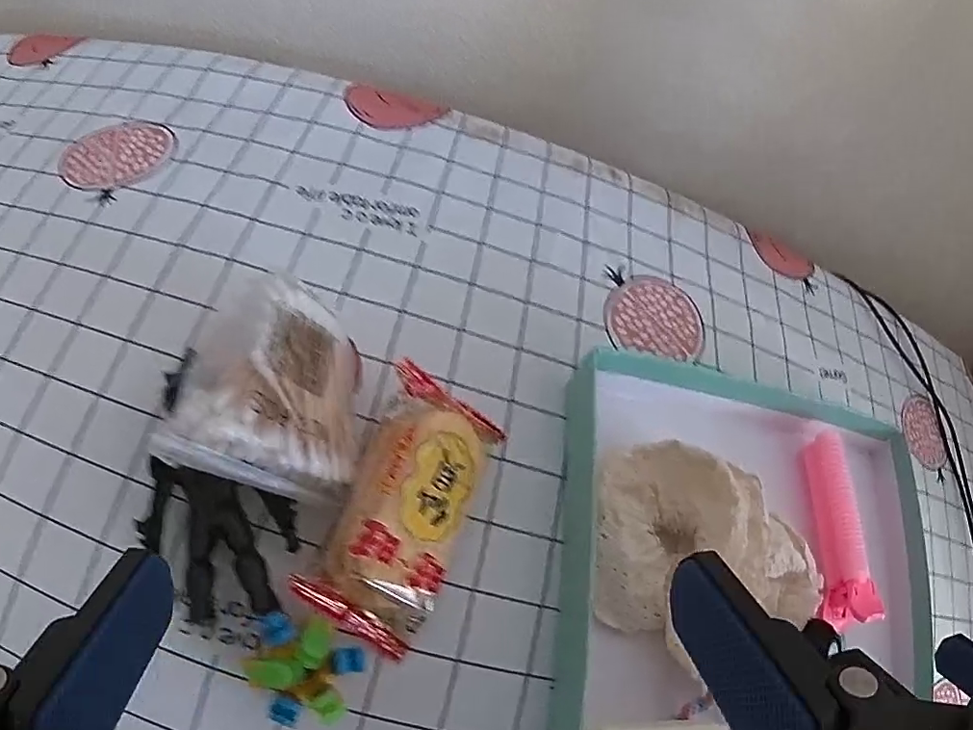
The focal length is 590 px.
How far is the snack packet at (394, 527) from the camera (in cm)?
21.9
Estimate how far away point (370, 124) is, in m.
0.34
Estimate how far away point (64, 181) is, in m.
0.28
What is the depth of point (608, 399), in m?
0.27
